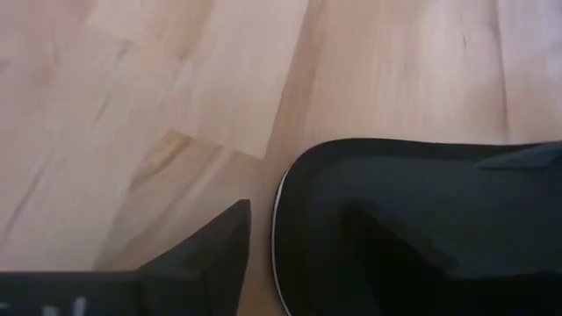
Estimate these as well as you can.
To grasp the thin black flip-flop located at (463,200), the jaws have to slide right.
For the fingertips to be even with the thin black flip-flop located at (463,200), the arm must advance two centimetres.
